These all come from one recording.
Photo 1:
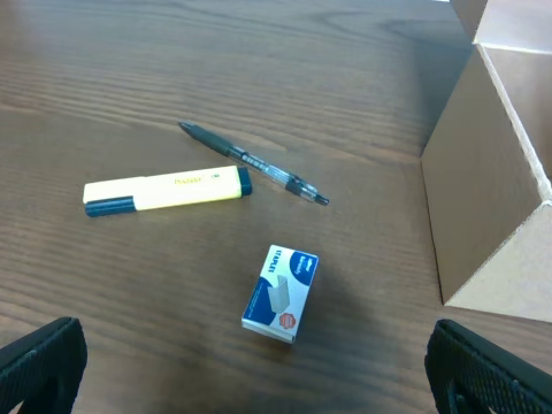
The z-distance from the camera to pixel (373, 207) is twenty-eight centimetres.
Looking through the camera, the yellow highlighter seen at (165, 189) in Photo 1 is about twenty-six centimetres away.
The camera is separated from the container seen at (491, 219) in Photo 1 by nineteen centimetres.
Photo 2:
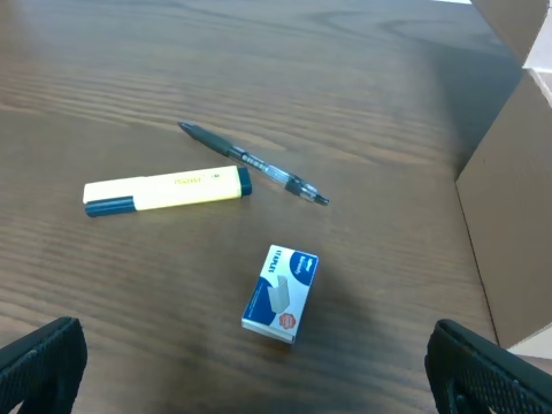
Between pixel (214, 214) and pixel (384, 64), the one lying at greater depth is pixel (384, 64).
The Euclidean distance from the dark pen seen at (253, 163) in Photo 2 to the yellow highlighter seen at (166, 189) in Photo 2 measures seven centimetres.
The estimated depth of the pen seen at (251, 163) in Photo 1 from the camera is twenty-nine centimetres.
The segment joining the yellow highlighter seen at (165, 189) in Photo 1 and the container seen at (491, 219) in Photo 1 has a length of twenty centimetres.
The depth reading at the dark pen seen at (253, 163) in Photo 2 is twenty-nine centimetres.
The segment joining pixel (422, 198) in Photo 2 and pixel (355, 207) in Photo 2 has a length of five centimetres.
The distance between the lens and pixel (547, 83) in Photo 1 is twenty-five centimetres.
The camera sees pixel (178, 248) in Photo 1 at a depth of twenty-four centimetres.
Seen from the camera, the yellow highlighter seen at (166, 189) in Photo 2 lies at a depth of twenty-six centimetres.
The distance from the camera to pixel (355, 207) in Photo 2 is twenty-eight centimetres.
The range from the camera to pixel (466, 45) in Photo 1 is forty-four centimetres.
